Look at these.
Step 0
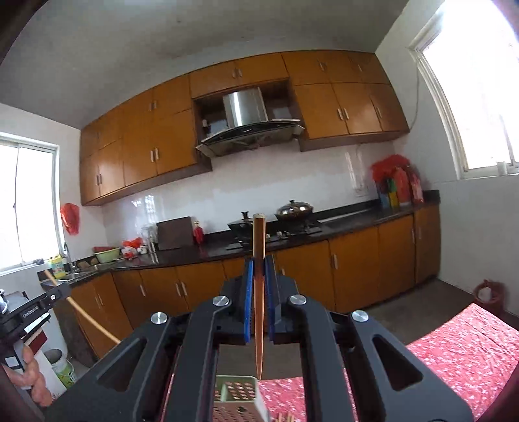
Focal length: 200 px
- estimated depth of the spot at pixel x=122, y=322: 1.4 m.
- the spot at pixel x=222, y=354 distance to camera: 1.2 m.
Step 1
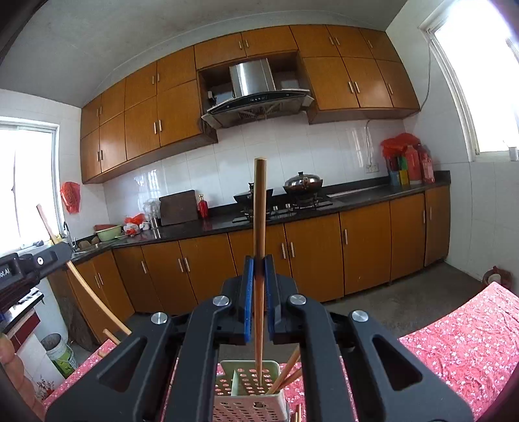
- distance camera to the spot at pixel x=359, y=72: 1.3 m.
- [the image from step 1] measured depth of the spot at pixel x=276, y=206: 1.5 m.
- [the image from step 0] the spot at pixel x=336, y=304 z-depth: 1.4 m.
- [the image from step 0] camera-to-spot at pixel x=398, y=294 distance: 1.4 m.
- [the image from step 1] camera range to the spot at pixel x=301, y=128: 1.8 m.
